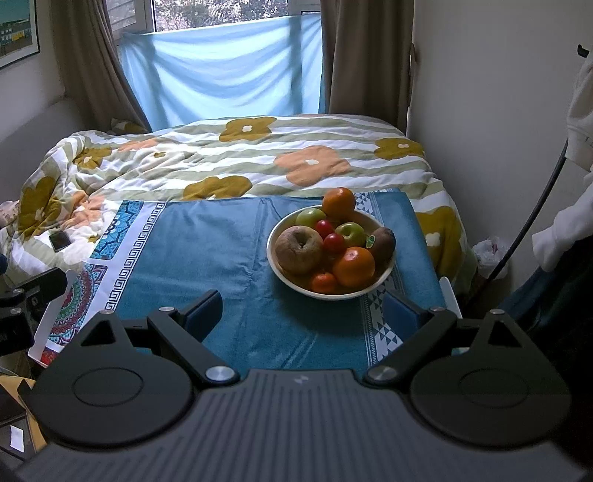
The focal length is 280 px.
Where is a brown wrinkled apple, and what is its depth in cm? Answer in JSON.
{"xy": [298, 250], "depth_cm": 38.2}
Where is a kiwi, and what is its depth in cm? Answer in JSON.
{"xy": [383, 243], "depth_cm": 39.6}
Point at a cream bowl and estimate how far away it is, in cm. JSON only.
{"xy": [293, 284], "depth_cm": 38.7}
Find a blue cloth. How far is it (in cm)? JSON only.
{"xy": [222, 251], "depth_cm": 47.0}
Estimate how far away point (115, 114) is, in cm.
149.5
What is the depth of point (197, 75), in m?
1.470
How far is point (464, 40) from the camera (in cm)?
77.3
